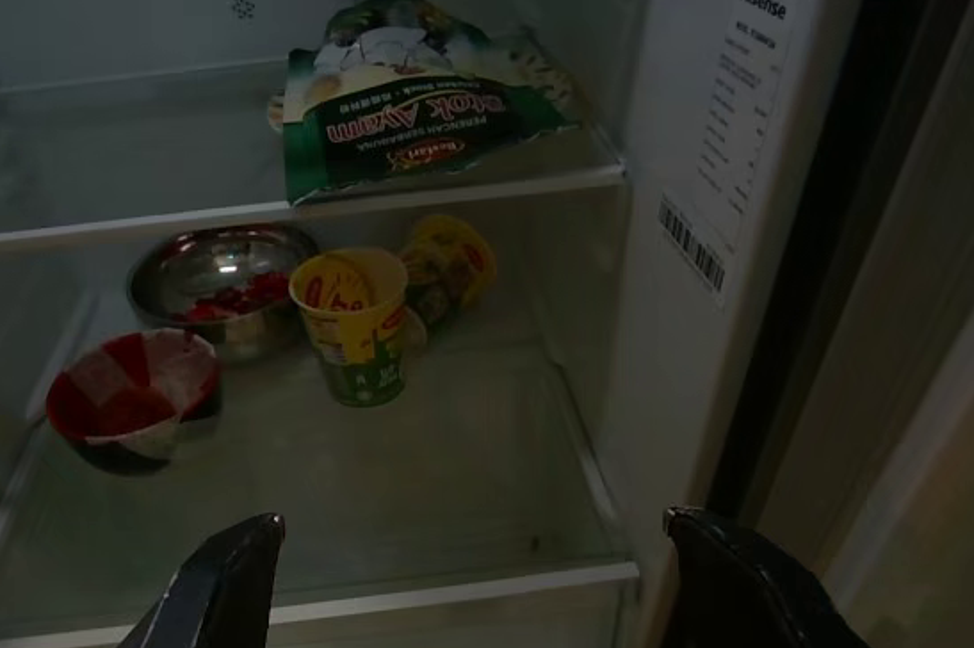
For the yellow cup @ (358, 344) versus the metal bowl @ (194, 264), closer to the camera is the yellow cup.
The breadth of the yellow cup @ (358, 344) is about 2.7 inches.
